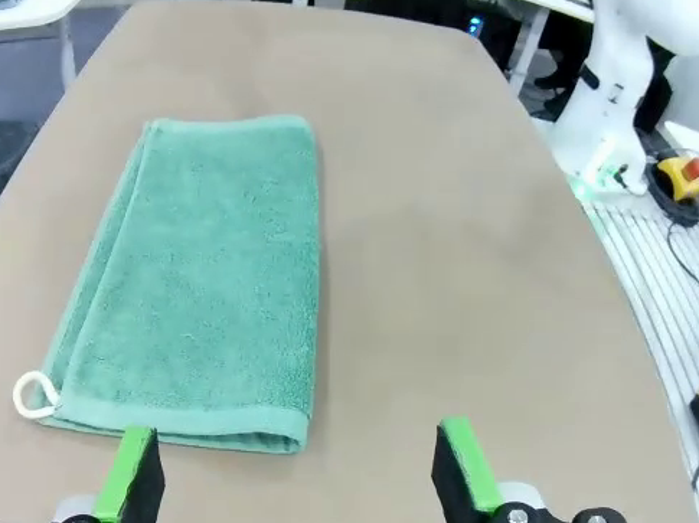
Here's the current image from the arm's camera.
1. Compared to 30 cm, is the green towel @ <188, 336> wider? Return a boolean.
False
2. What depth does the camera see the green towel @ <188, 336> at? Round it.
Depth: 36 cm.
